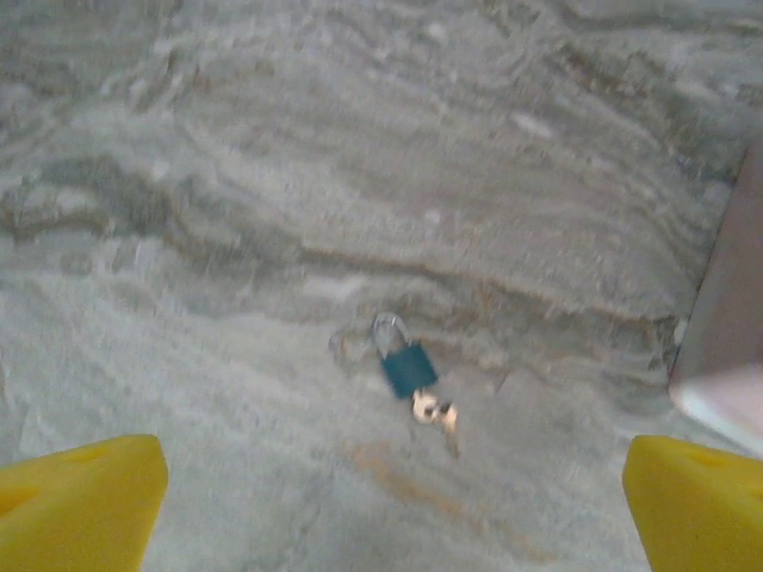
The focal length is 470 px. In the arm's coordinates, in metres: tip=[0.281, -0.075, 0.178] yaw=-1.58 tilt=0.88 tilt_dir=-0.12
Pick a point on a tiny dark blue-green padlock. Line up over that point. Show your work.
Tiny dark blue-green padlock: at (407, 364)
Going straight down, the gripper lands at: (354, 483)
Offset right in the picture ≈ 0.027 m
Offset up in the picture ≈ 0.062 m
Picture right, in the arm's axes = (cos(yaw), sin(yaw)) = (cos(-1.58), sin(-1.58)) = (-0.009, -1.000)
Picture up, in the arm's axes = (-sin(yaw), cos(yaw)) = (1.000, -0.009)
Move = offset right × picture right + offset up × picture up = 0.027 × (-0.009, -1.000) + 0.062 × (1.000, -0.009) = (0.062, -0.028) m
New position = tip + move = (0.281, -0.075) + (0.062, -0.028) = (0.343, -0.103) m
Length of the move = √(0.062² + (-0.028)²) = 0.068 m
Lined up already (within 0.02 m)? 0.068 ≥ 0.02, so no
